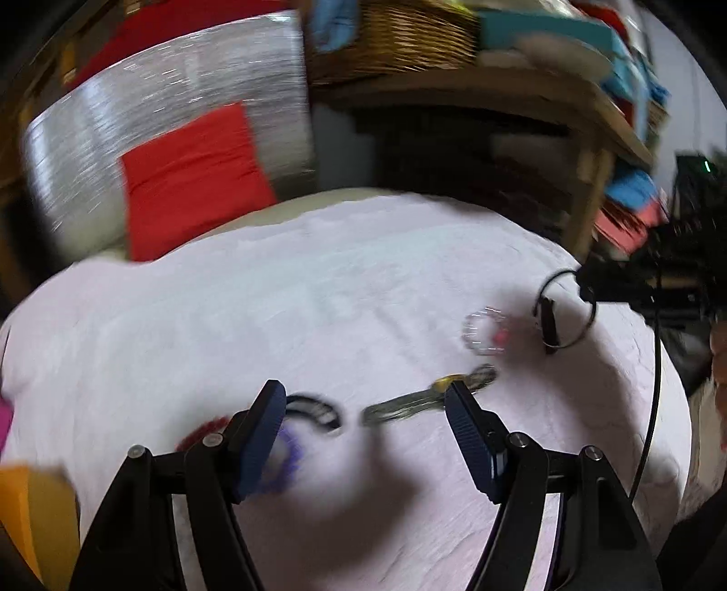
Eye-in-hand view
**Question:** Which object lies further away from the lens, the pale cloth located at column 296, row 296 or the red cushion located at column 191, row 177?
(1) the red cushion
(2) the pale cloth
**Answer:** (1)

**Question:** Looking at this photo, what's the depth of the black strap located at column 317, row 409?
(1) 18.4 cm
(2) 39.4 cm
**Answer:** (1)

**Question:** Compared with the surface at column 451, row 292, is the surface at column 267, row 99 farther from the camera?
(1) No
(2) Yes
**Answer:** (2)

